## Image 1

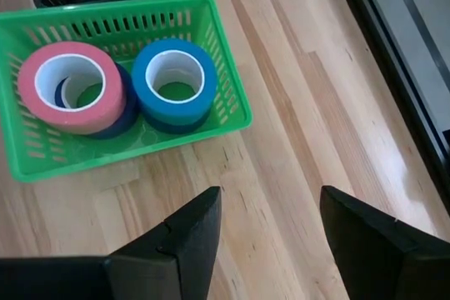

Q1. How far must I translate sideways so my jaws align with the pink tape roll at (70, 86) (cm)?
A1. 14.5 centimetres left, approximately.

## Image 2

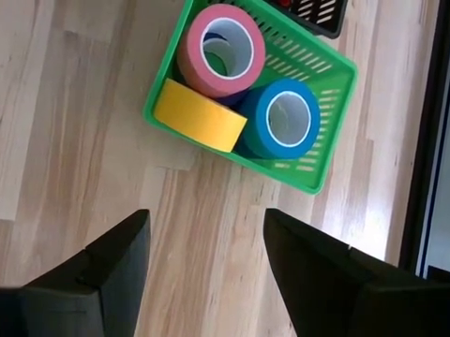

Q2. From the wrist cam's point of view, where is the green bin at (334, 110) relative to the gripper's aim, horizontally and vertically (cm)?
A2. 11.2 centimetres right and 1.4 centimetres up to line up with the green bin at (334, 110).

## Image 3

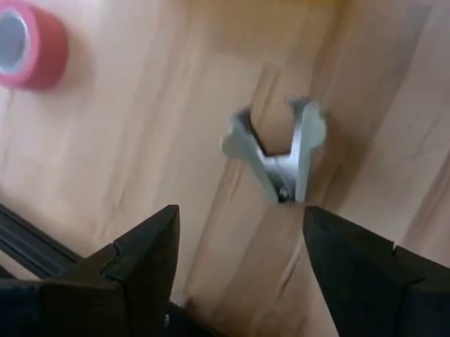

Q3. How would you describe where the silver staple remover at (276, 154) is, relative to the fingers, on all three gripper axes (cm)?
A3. 2.6 centimetres right, 0.5 centimetres up and 7.1 centimetres forward in the gripper frame.

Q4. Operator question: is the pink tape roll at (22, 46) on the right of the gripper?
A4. no

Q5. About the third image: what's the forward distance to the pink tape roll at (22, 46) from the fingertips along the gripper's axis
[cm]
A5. Close to 12.9 centimetres.

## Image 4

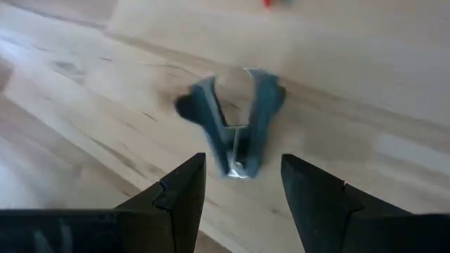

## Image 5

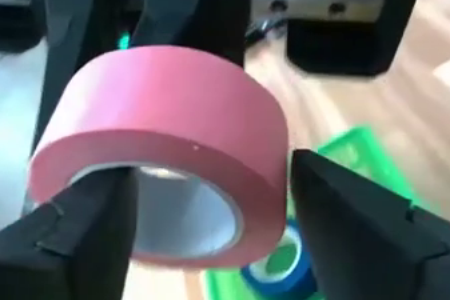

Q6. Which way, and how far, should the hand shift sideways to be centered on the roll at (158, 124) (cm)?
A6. For the roll at (158, 124): 1.5 centimetres left.

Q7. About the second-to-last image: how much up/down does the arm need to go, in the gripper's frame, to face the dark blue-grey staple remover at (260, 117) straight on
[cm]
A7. Estimate: 1.9 centimetres up.

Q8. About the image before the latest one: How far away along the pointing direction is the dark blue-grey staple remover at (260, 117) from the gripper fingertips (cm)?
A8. Close to 2.0 centimetres.

